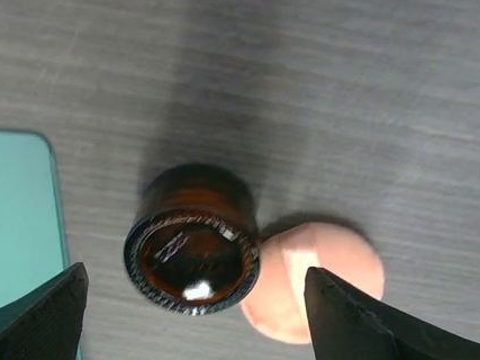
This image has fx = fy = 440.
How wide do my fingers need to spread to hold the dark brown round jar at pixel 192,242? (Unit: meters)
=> Approximately 0.042 m.
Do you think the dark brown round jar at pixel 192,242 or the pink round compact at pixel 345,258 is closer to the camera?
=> Pretty sure it's the dark brown round jar.
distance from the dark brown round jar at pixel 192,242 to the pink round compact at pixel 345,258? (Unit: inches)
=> They're about 2.5 in apart.
